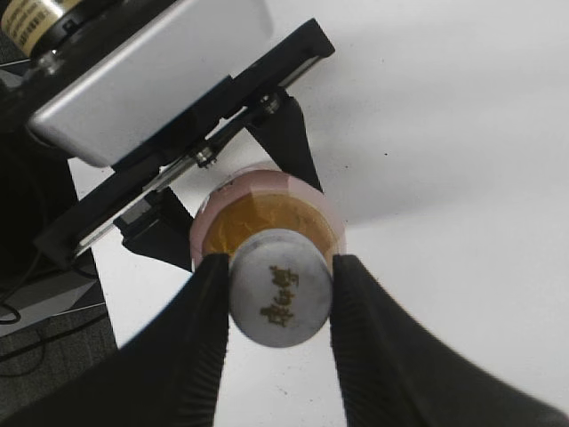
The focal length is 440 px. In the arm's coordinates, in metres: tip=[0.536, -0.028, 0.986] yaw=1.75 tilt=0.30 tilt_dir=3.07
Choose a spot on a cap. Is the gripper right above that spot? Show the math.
Cap: pixel (280, 286)
Where the gripper would land: (282, 288)
Offset right in the image ≈ -0.002 m
Offset up in the image ≈ 0.005 m
Image right, in the arm's axes = (cos(yaw), sin(yaw)) = (cos(1.75), sin(1.75)) = (-0.178, 0.984)
Image up, in the arm's axes = (-sin(yaw), cos(yaw)) = (-0.984, -0.178)
Move = offset right * image right + offset up * image up = -0.002 * (-0.178, 0.984) + 0.005 * (-0.984, -0.178) = (-0.005, -0.003) m
Target = tip + move = (0.536, -0.028) + (-0.005, -0.003) = (0.531, -0.031) m
Distance to move = sqrt((-0.005)^2 + (-0.003)^2) = 0.006 m
Lined up (within 0.02 m)? 0.006 < 0.02, so yes
